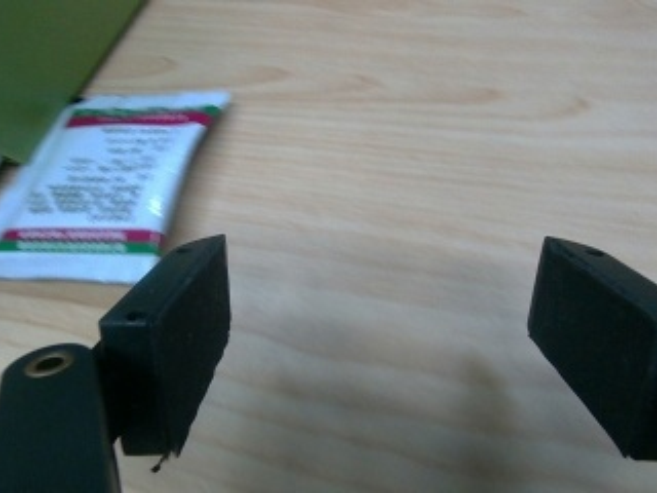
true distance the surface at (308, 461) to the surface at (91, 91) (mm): 167
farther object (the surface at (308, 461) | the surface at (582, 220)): surface at (582, 220)
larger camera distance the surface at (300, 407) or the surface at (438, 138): surface at (438, 138)
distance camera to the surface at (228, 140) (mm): 167
